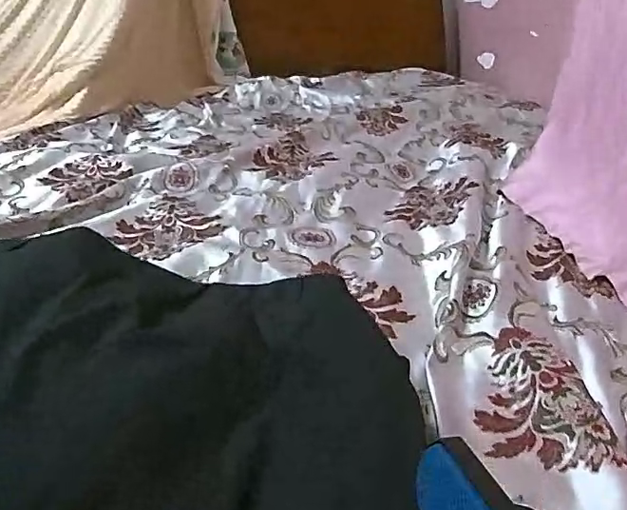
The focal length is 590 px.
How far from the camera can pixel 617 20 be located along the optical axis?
0.77 m

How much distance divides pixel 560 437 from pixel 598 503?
0.07 m

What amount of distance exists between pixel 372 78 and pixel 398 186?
0.91 meters

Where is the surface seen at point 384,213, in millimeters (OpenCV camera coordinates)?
(104, -60, 850)

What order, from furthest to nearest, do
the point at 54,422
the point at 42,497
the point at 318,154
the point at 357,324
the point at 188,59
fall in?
1. the point at 188,59
2. the point at 318,154
3. the point at 357,324
4. the point at 54,422
5. the point at 42,497

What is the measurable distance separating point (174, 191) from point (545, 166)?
593 millimetres

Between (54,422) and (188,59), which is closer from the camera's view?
(54,422)

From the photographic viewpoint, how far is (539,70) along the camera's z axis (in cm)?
139.1

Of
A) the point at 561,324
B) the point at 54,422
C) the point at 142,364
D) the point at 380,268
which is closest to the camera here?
the point at 54,422

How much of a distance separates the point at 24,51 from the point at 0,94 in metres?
0.13

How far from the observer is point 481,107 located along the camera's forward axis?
1.37 metres

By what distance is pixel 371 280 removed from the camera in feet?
2.16

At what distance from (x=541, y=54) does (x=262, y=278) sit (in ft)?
3.64

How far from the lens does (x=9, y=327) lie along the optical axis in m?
0.33

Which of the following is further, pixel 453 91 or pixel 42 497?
pixel 453 91

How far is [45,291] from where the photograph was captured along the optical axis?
0.37m

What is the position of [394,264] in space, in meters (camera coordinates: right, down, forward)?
(0.097, 0.010, 0.692)

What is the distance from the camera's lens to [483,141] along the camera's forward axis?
1073 millimetres

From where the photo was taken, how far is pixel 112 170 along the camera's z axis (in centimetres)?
94.5

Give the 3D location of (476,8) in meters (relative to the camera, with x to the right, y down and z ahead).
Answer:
(0.556, -0.770, 1.709)

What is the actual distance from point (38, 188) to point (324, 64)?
116.6cm

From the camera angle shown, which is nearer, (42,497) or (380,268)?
(42,497)

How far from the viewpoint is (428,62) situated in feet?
6.10
